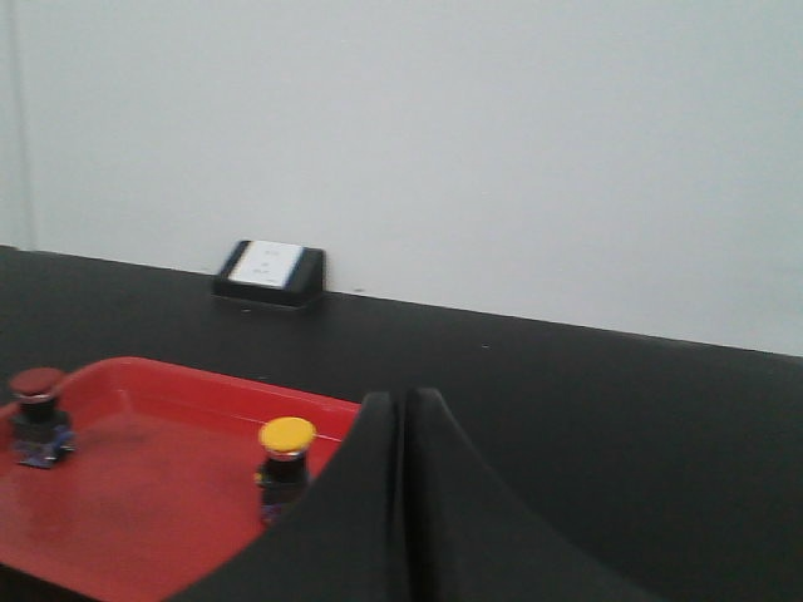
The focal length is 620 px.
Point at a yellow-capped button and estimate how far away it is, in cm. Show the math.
Position in the image: (282, 435)
Endpoints: (259, 435), (315, 435)
Apparent size = 315 - 259 = 56 px
True size ≈ 4.0 cm
Depth = focal length · true size / apparent size = 620 · 4.0 / 56 = 44.3 cm
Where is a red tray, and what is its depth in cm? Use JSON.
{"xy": [152, 504], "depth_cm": 47.8}
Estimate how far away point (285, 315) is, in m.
0.879
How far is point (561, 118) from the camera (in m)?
0.822
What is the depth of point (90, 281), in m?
0.983
